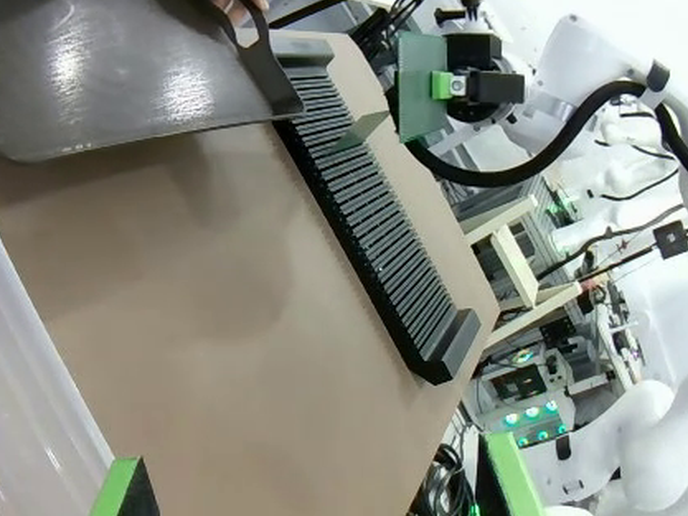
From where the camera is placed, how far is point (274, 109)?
0.640 meters

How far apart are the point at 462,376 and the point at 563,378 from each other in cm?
214.2

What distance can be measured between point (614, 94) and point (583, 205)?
2451 millimetres

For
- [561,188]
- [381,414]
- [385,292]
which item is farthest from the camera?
[561,188]

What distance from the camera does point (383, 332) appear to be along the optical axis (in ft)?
2.377

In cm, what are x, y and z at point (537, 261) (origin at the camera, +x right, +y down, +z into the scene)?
(87.9, 0.9, 263.1)

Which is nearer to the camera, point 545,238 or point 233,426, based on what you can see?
point 233,426

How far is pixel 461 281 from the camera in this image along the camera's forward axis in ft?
3.239

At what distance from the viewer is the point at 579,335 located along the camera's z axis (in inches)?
107.24

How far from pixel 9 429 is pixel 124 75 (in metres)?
0.326

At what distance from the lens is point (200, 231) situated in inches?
20.94

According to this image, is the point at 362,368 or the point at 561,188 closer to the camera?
the point at 362,368

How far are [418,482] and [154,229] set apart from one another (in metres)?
0.403

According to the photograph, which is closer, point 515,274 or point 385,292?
point 385,292

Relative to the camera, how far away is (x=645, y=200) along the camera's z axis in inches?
107.22

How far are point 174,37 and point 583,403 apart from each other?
2.788m

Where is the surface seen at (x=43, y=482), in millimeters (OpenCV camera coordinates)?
(-163, 122, 282)

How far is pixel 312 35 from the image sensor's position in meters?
0.897

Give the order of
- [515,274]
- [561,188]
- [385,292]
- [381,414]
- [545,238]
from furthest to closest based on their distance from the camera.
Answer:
[561,188]
[545,238]
[515,274]
[385,292]
[381,414]

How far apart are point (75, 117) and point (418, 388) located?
0.513 m

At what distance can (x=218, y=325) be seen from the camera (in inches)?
19.65

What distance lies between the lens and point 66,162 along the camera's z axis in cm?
43.5

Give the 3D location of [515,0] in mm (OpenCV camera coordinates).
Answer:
(966, -1426, 3027)
